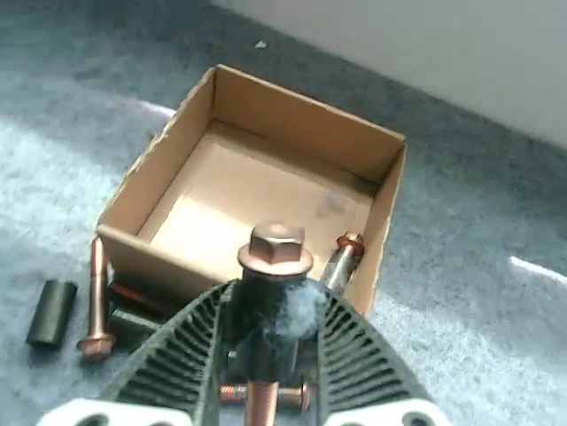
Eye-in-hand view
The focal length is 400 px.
### From the camera, how far is the copper bolt at (275, 250)? In inches, please. Tell me briefly.
Around 3.9 inches.

### From the camera, how far is pixel (90, 98)? In inches, please. Tell me briefly.
Around 12.9 inches.

### From the camera, how far is pixel (244, 190)? In inches, please. Tell me briefly.
Around 12.0 inches.

### From the camera, how far is the cardboard box at (301, 114)? In inches, please. Tell me briefly.
Around 11.9 inches.

